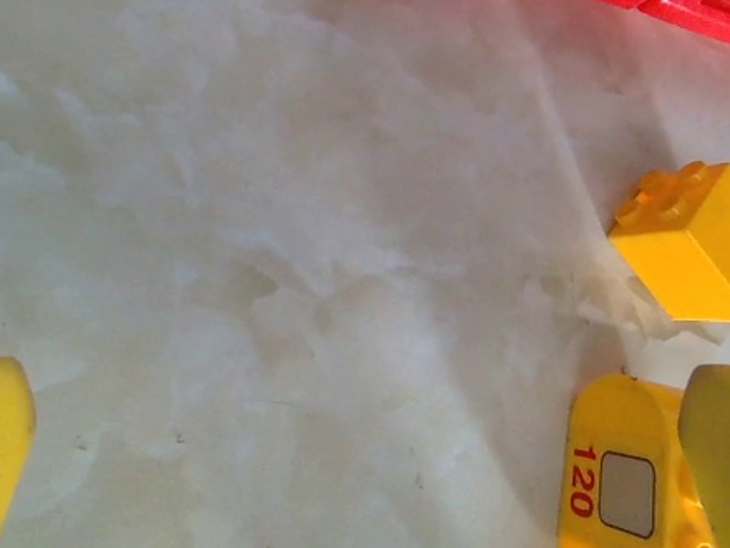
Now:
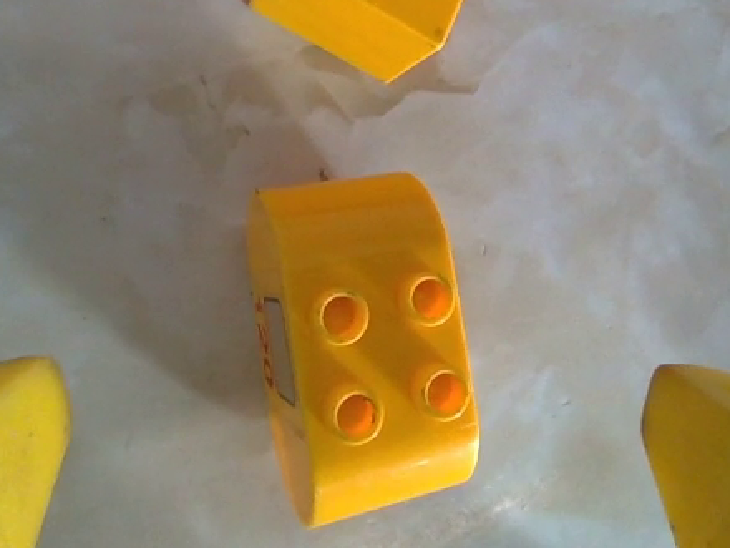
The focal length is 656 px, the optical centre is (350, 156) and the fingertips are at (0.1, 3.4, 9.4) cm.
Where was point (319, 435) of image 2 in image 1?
out of view
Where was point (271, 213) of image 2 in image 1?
[658, 399]
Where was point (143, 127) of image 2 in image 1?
[533, 297]
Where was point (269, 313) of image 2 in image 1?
[611, 463]
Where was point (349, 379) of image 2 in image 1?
[695, 532]
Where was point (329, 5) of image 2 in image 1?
[688, 267]
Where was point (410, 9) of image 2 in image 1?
out of view
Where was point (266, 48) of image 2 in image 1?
[610, 269]
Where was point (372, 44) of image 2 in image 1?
[695, 297]
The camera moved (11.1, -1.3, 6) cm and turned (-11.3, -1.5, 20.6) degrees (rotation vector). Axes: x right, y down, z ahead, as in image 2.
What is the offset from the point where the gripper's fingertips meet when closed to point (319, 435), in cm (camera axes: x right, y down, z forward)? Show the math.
Match in image 1: out of view, so can't triangulate
Depth by eye ≈ 10.6 cm
Right of the camera = (x - centre x) · depth / focal length = (319 - 350) · 10.6 / 656 = -0.5 cm
Down from the camera = (y - centre y) · depth / focal length = (435 - 156) · 10.6 / 656 = 4.5 cm
From the fingertips = (right, down, depth) - fingertips = (-0.5, 4.5, 10.6) - (0.1, 3.4, 9.4) = (-0.6, 1.1, 1.2) cm
Is that point where the fingertips would close? maybe
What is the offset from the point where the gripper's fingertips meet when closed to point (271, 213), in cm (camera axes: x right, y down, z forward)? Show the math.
Match in image 1: (658, 399)
Lens distortion: small
Without the rotation = (658, 399) rotated by (11.3, 1.5, -20.6) degrees = (710, 143)
Parallax in x = 710 - 271 = 439 px
Pixels from centre = 710 - 350 = 360 px
Depth = (focal length · move right - pixels from centre · move ahead) / parallax = (656 · 11.1 - 360 · 6) / 439 = (7281.6 - 2160) / 439 = 5121.6 / 439 = 11.7 cm
Right of the camera = (x - centre x) · depth / focal length = (271 - 350) · 11.7 / 656 = -1.4 cm
Down from the camera = (y - centre y) · depth / focal length = (213 - 156) · 11.7 / 656 = 1.0 cm
From the fingertips = (right, down, depth) - fingertips = (-1.4, 1.0, 11.7) - (0.1, 3.4, 9.4) = (-1.5, -2.4, 2.3) cm
Is that point where the fingertips would close? no
